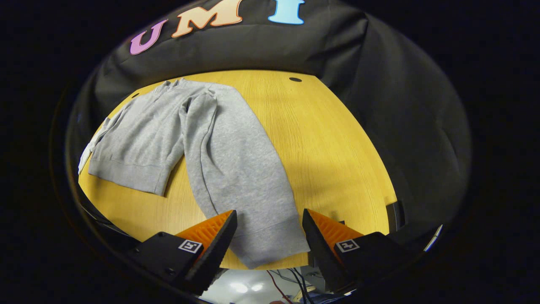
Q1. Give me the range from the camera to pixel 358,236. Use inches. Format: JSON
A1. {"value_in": 2.9}

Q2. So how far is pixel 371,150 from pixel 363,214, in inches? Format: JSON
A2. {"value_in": 7.0}

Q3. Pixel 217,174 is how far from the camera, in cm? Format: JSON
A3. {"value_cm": 18.3}

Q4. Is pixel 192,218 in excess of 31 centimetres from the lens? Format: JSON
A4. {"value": false}

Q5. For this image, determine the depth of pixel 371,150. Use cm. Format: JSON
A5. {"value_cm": 26.0}

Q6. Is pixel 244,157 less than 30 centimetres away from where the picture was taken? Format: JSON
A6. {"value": true}

